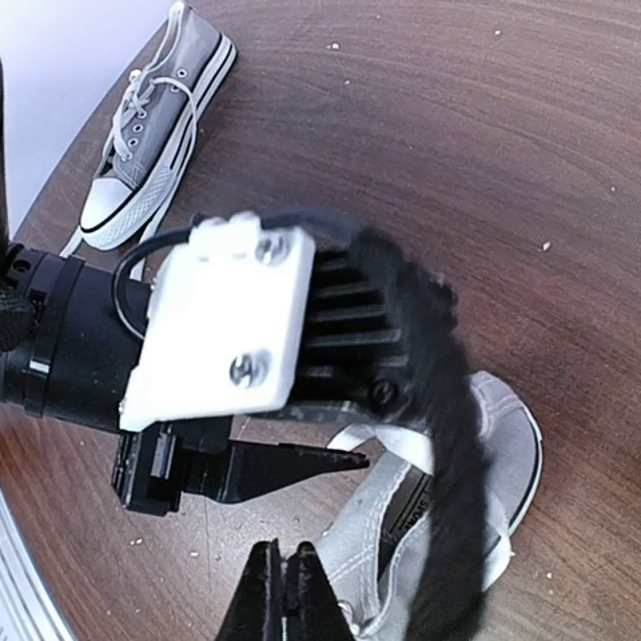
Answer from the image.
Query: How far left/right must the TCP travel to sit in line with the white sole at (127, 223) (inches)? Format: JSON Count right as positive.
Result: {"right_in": -5.0}
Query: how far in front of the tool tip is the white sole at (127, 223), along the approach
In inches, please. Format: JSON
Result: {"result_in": 11.7}
